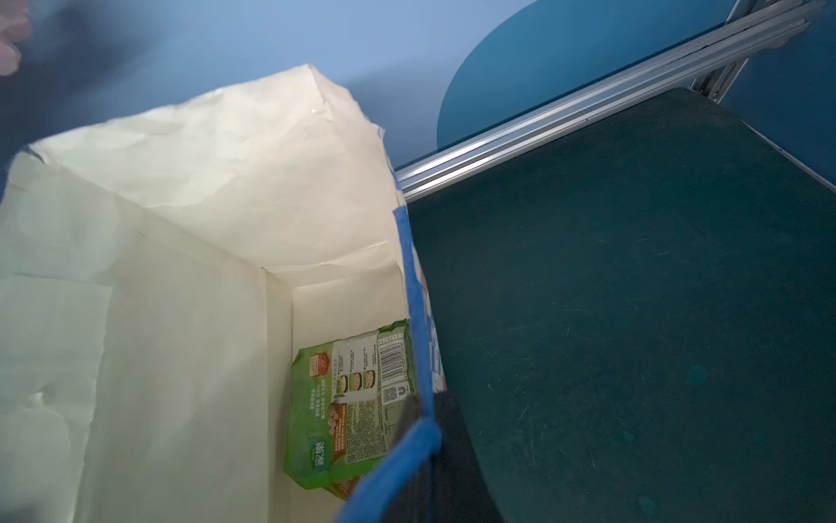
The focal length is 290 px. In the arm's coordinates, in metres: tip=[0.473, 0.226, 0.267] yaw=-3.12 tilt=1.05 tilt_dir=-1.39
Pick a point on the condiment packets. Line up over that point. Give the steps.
Condiment packets: pixel (348, 399)
Where the gripper would land: (484, 439)
Error right in the picture ≈ -0.113 m
Error up in the picture ≈ 0.027 m
Picture right, in the arm's axes = (cos(yaw), sin(yaw)) = (cos(-3.12), sin(-3.12)) = (-1.000, -0.022)
Picture up, in the arm's axes = (-sin(yaw), cos(yaw)) = (0.022, -1.000)
Move = error right * picture right + error up * picture up = -0.113 * (-1.000, -0.022) + 0.027 * (0.022, -1.000) = (0.114, -0.025) m
New position = tip + move = (0.473, 0.226) + (0.114, -0.025) = (0.587, 0.201) m
Length of the move = sqrt(0.114^2 + (-0.025)^2) = 0.117 m
Lined up already (within 0.02 m)? 0.117 >= 0.02, so no
